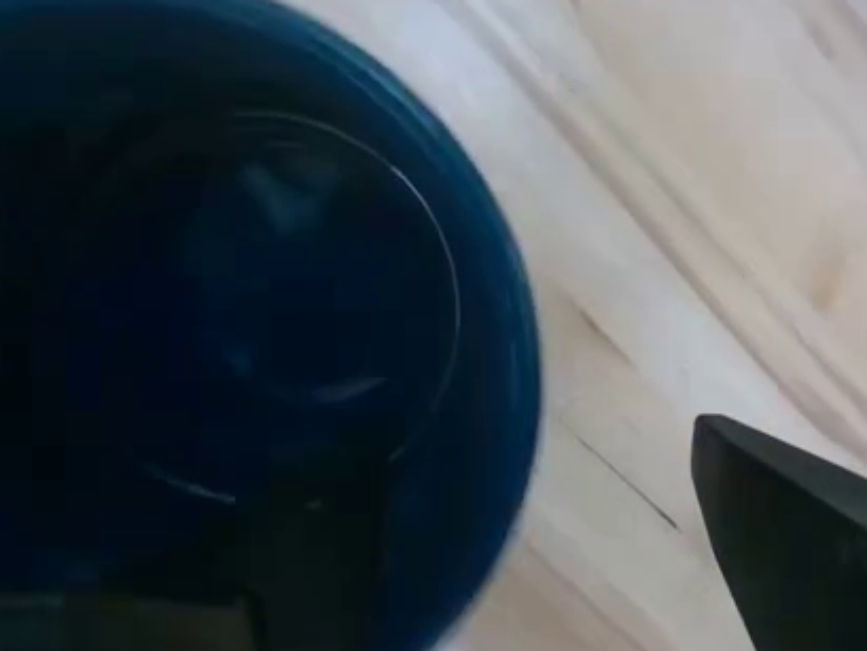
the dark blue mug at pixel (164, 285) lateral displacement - Left 84mm
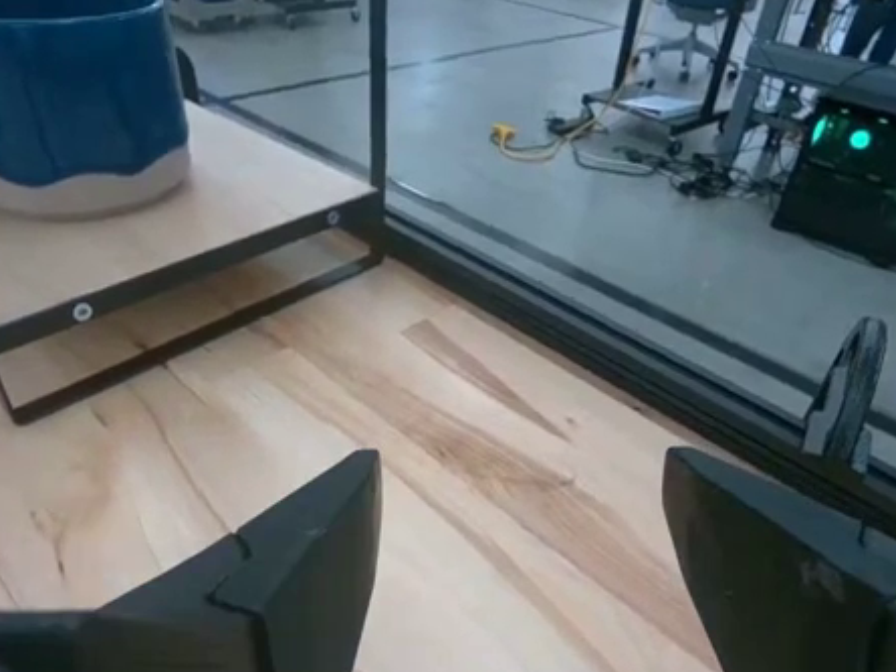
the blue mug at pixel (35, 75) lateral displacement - Left 187mm
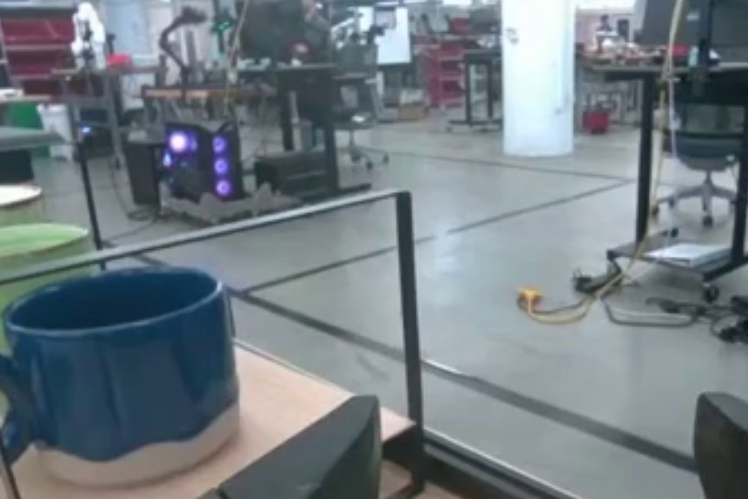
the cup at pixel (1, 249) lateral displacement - Left 277mm
